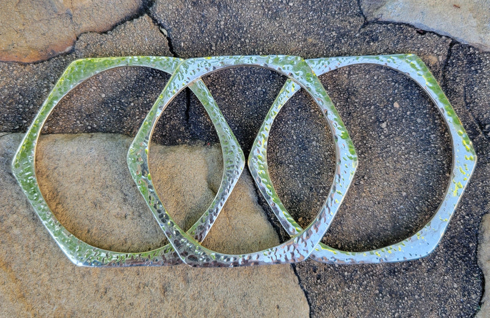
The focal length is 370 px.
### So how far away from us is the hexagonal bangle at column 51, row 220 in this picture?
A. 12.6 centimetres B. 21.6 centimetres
A.

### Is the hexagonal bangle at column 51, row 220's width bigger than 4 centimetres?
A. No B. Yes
B.

